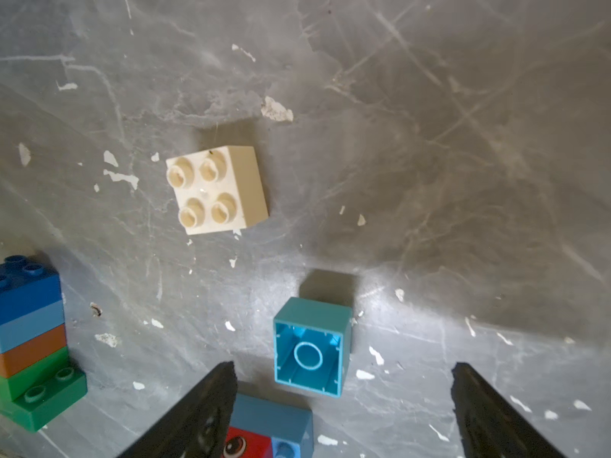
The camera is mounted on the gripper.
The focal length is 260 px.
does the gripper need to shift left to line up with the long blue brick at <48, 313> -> Yes
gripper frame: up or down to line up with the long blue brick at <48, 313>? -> Move down.
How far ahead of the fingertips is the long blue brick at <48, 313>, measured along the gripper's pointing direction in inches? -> 2.7 in in the pointing direction.
